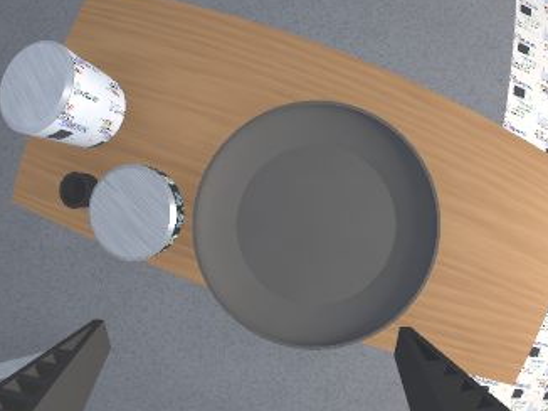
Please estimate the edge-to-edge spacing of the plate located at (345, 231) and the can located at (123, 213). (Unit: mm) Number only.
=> 13
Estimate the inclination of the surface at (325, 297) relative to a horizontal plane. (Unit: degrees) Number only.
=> 2
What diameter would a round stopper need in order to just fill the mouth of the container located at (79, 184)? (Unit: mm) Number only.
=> 27
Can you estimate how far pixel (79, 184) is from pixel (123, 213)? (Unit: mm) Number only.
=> 75
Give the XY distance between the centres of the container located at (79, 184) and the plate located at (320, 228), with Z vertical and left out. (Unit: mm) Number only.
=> 228
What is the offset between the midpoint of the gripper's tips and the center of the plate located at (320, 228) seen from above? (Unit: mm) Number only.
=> 48
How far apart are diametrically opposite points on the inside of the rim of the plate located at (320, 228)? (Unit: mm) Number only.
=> 211
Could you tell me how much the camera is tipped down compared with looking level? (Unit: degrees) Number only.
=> 88
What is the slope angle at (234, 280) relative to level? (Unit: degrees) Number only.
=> 26
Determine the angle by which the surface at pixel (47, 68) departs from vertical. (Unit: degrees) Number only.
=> 90
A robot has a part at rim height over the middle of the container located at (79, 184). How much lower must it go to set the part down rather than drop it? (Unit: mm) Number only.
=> 21
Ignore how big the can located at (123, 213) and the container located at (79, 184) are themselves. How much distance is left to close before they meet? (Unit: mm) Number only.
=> 6
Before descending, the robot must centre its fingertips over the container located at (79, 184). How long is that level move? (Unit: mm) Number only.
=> 191
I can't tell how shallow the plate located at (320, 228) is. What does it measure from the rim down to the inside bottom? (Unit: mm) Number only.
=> 24
